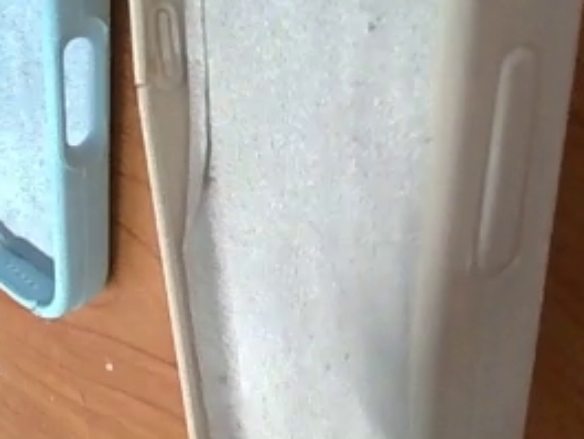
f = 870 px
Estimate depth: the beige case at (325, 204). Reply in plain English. The distance from the camera to the beige case at (325, 204) is 11.0 cm.
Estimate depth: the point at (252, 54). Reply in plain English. The distance from the camera to the point at (252, 54) is 11.3 cm.
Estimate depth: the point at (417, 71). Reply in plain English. The distance from the camera to the point at (417, 71) is 9.1 cm.
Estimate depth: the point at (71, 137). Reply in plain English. The distance from the camera to the point at (71, 137) is 14.5 cm.
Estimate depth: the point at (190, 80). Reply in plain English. The distance from the camera to the point at (190, 80) is 12.6 cm.
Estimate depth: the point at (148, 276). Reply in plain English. The distance from the camera to the point at (148, 276) is 16.3 cm.
